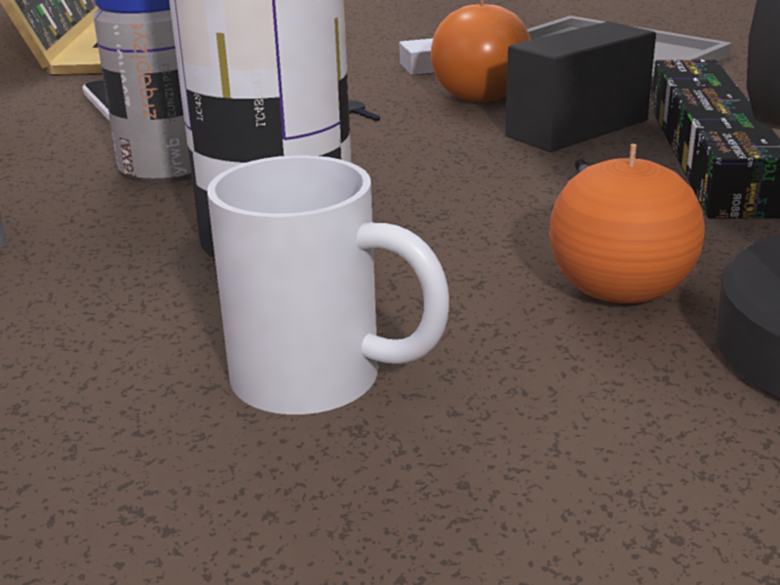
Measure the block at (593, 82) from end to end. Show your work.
Actual size ≈ 11.1 cm
Endpoints: (506, 104), (653, 68)
Size in pixels = √((653 - 506)² + (104 - 68)²) = 151 px
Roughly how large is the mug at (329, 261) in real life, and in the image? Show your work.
Actual size ≈ 10.6 cm
Endpoints: (317, 156), (346, 403)
Size in pixels = √((346 - 317)² + (403 - 156)²) = 249 px
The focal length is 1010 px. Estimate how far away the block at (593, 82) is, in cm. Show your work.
Distance = focal length · actual size / size in pixels = 1010 · 11.1 / 151 = 74.2 cm
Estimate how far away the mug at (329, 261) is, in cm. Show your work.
Distance = focal length · actual size / size in pixels = 1010 · 10.6 / 249 = 43.0 cm
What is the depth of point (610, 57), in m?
0.69
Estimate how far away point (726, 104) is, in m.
0.65
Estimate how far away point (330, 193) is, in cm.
43.7
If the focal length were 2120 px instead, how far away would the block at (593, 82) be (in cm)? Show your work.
Distance = focal length · actual size / size in pixels = 2120 · 11.1 / 151 = 155.8 cm
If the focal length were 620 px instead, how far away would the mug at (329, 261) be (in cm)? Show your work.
Distance = focal length · actual size / size in pixels = 620 · 10.6 / 249 = 26.4 cm
